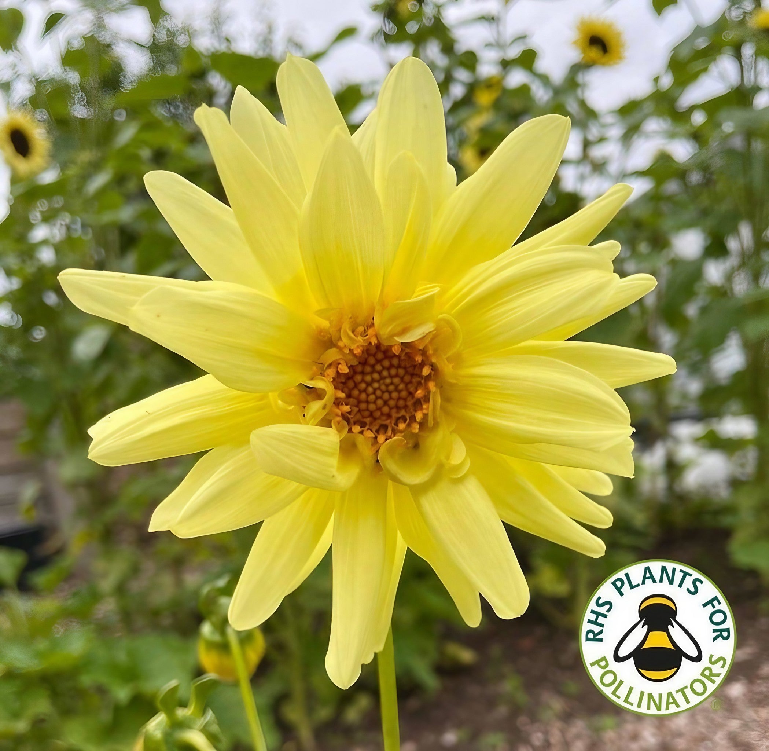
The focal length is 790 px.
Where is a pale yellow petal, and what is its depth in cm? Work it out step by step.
Location: (358, 575)
Edge pixels: (346, 688), (371, 475)
Size in pixels = √((371 − 346)² + (688 − 475)²) = 214 px
True size ≈ 4.0 cm
Depth = focal length × true size ÷ size in pixels = 790 × 4.0 ÷ 214 = 14.8 cm
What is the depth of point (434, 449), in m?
0.154
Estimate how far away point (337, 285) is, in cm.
15.3
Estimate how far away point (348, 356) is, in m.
0.161
